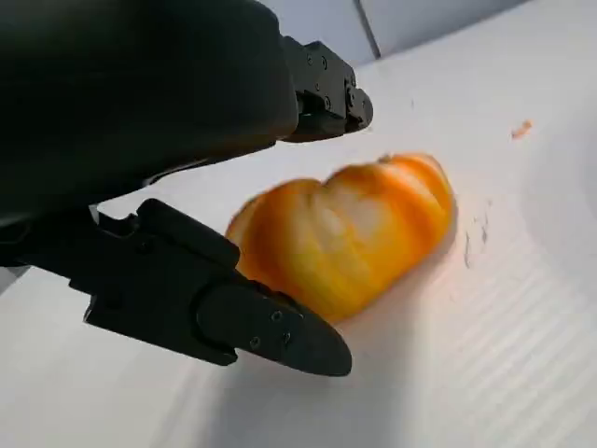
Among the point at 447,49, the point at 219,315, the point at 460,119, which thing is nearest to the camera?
the point at 219,315

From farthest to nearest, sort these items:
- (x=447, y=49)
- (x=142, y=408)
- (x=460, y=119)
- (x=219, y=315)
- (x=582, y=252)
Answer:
1. (x=447, y=49)
2. (x=460, y=119)
3. (x=142, y=408)
4. (x=582, y=252)
5. (x=219, y=315)

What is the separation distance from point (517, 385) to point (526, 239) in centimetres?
5.6

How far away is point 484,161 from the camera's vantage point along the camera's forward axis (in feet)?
0.585

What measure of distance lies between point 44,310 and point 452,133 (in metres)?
0.352

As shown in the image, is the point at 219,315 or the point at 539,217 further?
the point at 539,217

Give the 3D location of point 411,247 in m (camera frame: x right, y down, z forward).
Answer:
(0.039, 0.008, 0.133)

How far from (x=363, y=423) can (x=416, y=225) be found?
68 millimetres

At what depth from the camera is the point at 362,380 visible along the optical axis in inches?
4.70

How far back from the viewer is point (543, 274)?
0.385 ft

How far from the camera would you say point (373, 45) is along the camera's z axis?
404mm

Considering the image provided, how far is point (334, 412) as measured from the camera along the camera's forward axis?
11.6 cm

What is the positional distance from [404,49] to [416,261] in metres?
0.335

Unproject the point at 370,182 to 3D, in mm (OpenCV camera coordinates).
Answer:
(24, -16, 133)

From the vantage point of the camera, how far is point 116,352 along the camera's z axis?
20.5 cm

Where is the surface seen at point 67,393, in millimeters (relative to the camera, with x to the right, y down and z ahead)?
(-128, 91, 197)

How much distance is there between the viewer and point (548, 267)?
0.388ft

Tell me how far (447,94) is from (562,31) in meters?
0.086

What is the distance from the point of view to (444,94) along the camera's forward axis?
0.852ft

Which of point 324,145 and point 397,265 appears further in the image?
point 324,145

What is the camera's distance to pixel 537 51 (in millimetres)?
242

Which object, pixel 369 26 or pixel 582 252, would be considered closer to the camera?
pixel 582 252

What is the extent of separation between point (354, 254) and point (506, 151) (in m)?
0.106
